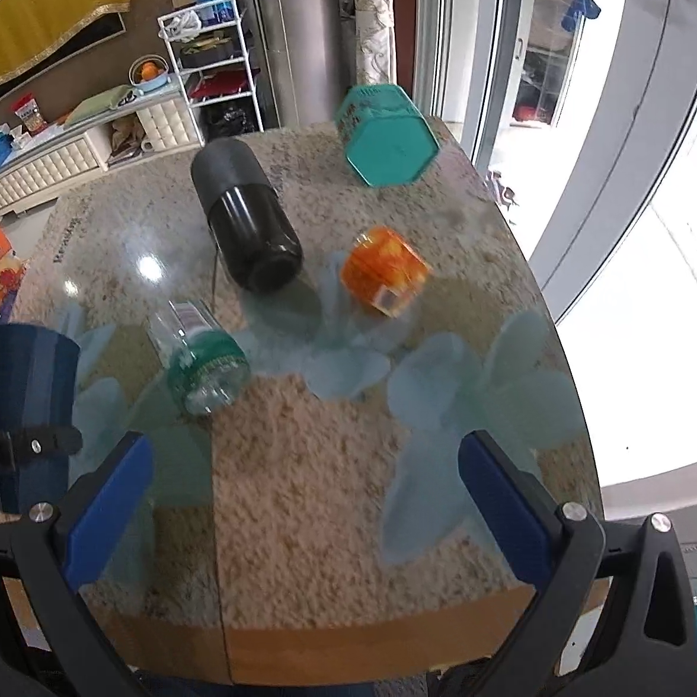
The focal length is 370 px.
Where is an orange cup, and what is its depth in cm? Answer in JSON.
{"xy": [386, 274], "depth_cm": 27.4}
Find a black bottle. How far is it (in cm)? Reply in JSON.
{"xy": [246, 223], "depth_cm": 30.4}
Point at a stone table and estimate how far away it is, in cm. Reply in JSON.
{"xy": [317, 460], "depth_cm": 26.8}
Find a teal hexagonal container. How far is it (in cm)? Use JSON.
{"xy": [386, 137], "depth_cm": 34.1}
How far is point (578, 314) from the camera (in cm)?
65.6
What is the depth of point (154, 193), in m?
0.45
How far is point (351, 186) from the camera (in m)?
0.41
